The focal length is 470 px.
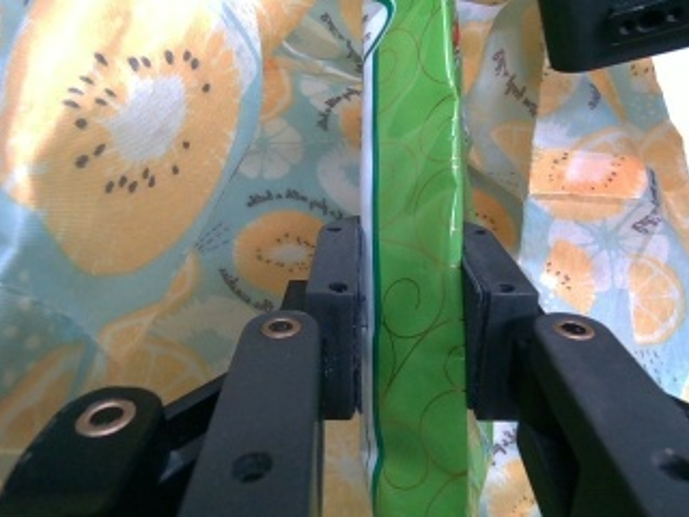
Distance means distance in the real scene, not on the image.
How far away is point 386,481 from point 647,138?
0.208m

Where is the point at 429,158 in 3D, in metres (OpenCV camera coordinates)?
(0.016, -0.019, 0.086)

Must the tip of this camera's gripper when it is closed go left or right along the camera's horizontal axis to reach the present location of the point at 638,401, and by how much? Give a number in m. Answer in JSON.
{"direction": "right", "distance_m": 0.020}

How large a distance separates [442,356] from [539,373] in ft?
0.066

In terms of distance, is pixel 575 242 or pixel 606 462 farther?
pixel 575 242

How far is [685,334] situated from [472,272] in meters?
0.177

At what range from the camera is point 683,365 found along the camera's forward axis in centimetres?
19.6

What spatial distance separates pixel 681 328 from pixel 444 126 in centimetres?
18.3

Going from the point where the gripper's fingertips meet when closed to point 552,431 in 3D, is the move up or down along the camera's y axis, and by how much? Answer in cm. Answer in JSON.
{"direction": "down", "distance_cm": 2.4}

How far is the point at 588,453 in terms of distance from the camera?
0.172ft

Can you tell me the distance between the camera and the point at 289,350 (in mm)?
69

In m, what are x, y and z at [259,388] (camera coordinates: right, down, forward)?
(-0.011, 0.017, 0.061)

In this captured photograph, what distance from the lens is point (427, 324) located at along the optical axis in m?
0.085

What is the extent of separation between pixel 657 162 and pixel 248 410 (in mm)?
231

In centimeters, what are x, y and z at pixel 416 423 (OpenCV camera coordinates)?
(1.4, 3.1, 8.6)

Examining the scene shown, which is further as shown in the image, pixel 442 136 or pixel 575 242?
pixel 575 242

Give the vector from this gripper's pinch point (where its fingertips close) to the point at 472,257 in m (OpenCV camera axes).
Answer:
(0.008, -0.002, -0.023)

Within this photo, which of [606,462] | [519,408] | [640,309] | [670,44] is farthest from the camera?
[640,309]

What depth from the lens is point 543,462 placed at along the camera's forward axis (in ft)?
0.220

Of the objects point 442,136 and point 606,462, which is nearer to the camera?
point 606,462

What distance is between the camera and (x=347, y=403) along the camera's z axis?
0.282 feet

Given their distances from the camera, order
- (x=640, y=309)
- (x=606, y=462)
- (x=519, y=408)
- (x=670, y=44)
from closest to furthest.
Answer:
(x=606, y=462), (x=519, y=408), (x=670, y=44), (x=640, y=309)

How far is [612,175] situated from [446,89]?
0.162 m

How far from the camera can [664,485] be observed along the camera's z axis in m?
0.044

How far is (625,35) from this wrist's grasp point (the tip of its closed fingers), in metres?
0.084

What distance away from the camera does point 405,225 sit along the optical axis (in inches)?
3.41

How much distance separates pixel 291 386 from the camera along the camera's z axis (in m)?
0.062
